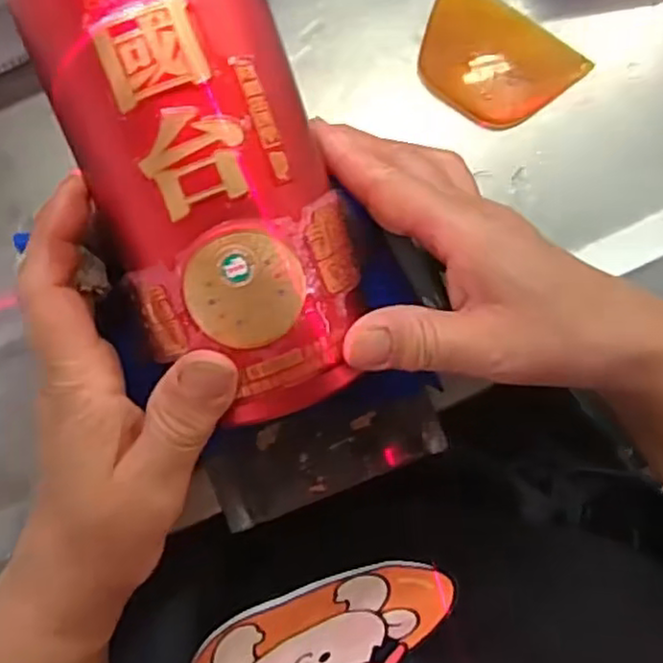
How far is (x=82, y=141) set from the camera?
23.1 centimetres

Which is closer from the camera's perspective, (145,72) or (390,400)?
(145,72)

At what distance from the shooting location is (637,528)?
12.17 inches

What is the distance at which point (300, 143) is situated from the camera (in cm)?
24.6

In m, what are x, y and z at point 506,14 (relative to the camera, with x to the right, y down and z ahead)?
(0.089, -0.162, 0.346)

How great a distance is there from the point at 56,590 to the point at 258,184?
154 mm

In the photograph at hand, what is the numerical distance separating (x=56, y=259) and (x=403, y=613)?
7.28 inches

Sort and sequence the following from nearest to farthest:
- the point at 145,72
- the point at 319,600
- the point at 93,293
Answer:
1. the point at 145,72
2. the point at 93,293
3. the point at 319,600

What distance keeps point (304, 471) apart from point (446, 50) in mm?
220

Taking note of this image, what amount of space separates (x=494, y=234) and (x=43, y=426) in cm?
17.3

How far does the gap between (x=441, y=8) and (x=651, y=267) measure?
0.169m

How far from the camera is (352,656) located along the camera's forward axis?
0.257m

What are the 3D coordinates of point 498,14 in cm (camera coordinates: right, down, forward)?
(8.5, -16.2, 34.6)

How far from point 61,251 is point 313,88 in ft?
0.551

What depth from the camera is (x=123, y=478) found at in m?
0.230

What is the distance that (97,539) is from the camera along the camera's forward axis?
22.9 cm

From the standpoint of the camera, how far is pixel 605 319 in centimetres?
23.8

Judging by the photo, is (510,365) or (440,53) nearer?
(510,365)

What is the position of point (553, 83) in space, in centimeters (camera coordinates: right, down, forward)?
(11.3, -12.7, 34.6)

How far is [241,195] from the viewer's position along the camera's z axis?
0.220 m

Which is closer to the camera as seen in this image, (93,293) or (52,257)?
(52,257)

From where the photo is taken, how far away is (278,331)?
0.754 feet

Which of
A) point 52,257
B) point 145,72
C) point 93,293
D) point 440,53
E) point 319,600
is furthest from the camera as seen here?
point 440,53
